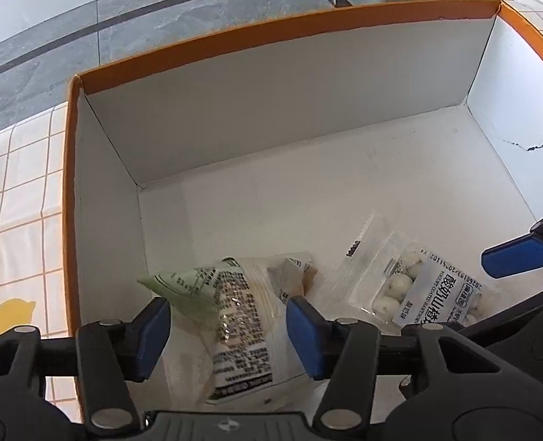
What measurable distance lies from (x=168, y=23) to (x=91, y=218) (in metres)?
1.10

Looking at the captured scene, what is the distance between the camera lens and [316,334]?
10.8 cm

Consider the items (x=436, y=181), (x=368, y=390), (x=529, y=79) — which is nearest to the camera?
(x=368, y=390)

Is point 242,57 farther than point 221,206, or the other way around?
point 221,206

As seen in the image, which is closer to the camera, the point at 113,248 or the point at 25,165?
the point at 113,248

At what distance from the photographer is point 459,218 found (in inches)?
10.11

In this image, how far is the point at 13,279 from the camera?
24.8 cm

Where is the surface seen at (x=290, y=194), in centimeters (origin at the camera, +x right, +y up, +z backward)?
(1.3, 1.8, -27.1)

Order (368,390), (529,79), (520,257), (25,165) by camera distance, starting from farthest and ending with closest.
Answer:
1. (25,165)
2. (529,79)
3. (520,257)
4. (368,390)

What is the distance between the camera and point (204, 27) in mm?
1035

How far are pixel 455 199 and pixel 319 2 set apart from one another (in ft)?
3.41

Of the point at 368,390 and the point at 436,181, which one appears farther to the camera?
the point at 436,181

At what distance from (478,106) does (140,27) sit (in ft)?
3.58

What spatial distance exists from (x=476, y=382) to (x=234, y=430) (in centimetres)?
4.9

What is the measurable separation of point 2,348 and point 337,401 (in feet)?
0.25

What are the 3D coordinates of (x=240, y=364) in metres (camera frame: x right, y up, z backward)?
(-0.012, -0.062, -0.160)

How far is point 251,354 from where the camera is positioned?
0.16 m

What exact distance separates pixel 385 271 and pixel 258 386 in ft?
0.37

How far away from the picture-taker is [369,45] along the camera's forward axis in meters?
0.22

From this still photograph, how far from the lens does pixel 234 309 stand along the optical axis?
0.17m

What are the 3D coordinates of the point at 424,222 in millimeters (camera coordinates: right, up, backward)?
(107, -2, -257)

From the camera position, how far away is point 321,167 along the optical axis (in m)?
0.28

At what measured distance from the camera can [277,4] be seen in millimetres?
1077
